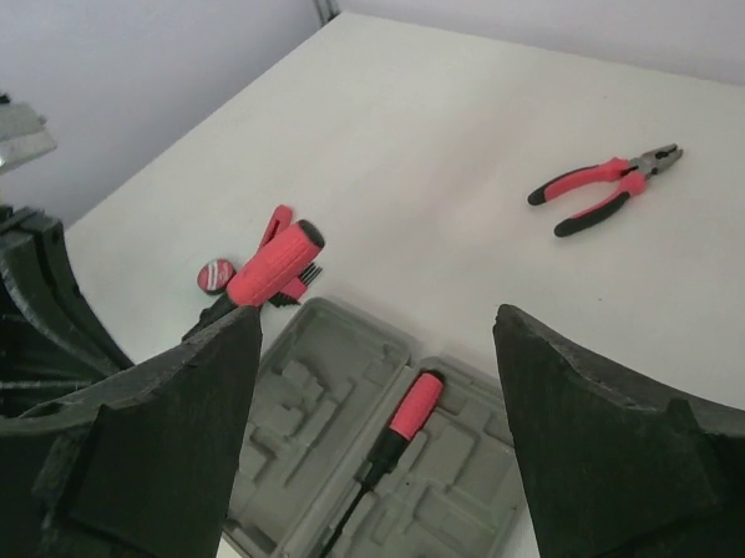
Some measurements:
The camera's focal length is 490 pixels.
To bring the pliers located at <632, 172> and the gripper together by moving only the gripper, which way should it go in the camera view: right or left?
right
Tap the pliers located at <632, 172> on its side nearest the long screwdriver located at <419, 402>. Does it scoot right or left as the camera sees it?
right
